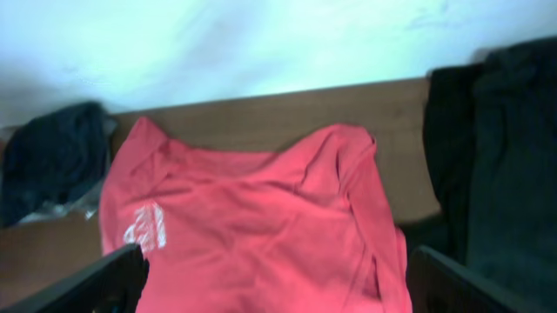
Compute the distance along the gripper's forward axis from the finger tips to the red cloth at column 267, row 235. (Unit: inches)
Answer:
13.0 in or so.
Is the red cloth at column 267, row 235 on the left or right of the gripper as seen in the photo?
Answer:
Hmm, left.
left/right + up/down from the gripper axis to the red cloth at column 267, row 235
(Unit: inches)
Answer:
The gripper should go 0.7 in to the left and 10.6 in down.
